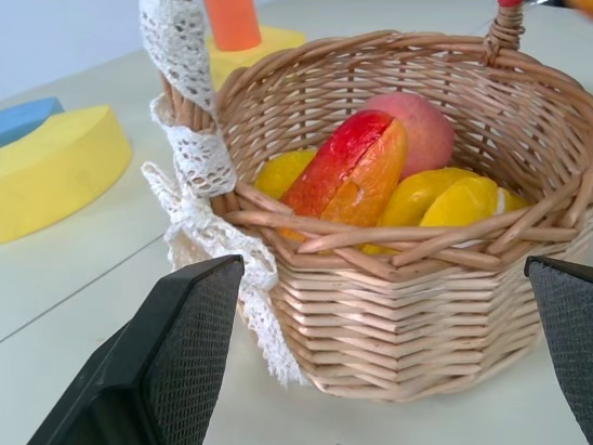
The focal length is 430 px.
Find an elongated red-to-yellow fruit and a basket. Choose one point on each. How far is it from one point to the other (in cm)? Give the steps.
Elongated red-to-yellow fruit: at (347, 184), depth ≈ 20.3 cm
Basket: at (424, 319), depth ≈ 16.5 cm
Offset in the image plane ≈ 6.4 cm
Depth offset = 20.3 - 16.5 = 3.8 cm
Distance = √(offset in the image plane² + depth offset²) = √(6.4² + 3.8²) = 7.4 cm
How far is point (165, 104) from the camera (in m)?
0.142
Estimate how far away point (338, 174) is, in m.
0.206
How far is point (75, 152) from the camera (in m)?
0.332
